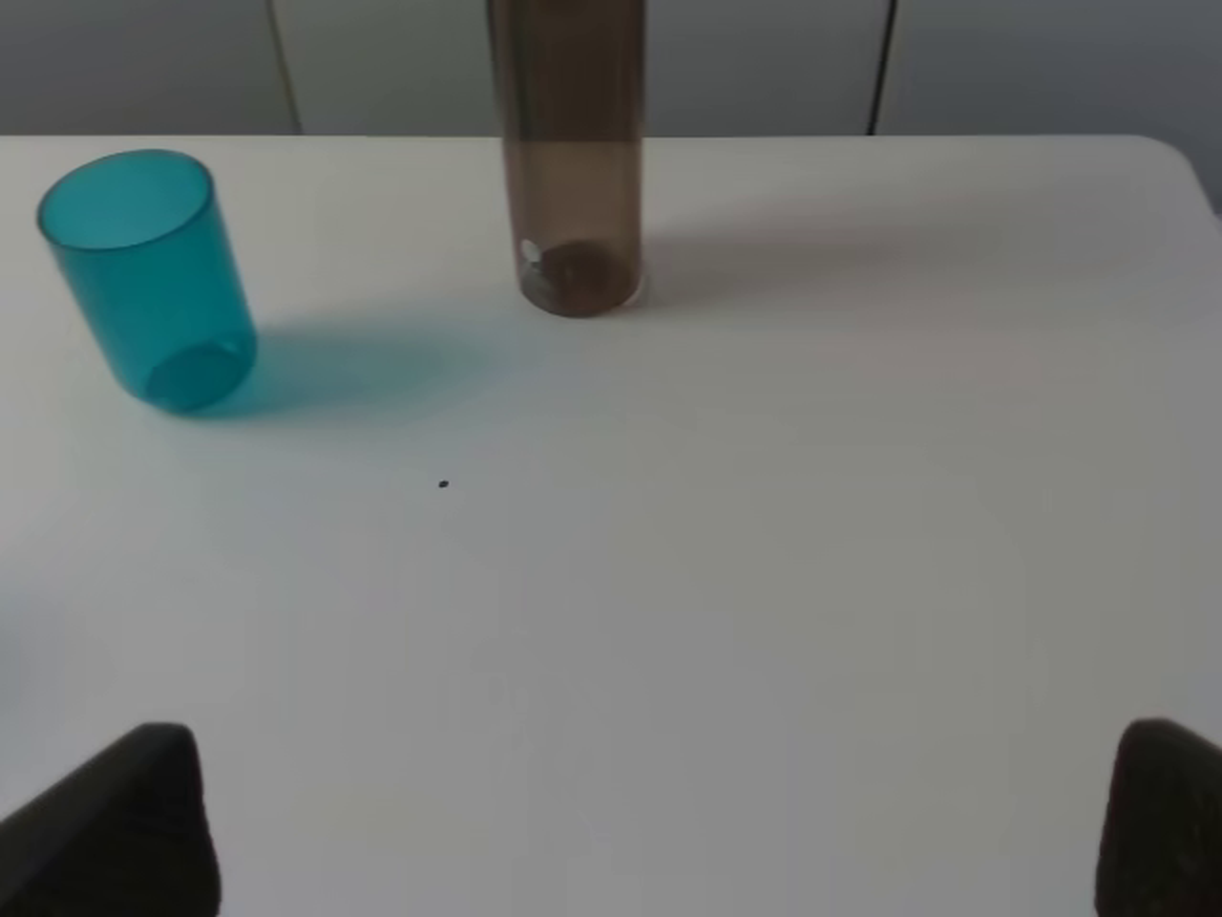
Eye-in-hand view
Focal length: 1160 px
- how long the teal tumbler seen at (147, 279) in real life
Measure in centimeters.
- The real-world length of the teal tumbler seen at (147, 279) comes to approximately 11.6 centimeters.
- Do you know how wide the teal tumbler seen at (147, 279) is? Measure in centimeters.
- The teal tumbler seen at (147, 279) is approximately 6.6 centimeters in width.
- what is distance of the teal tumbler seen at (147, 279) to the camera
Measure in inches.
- The teal tumbler seen at (147, 279) lies at roughly 19.0 inches from the camera.
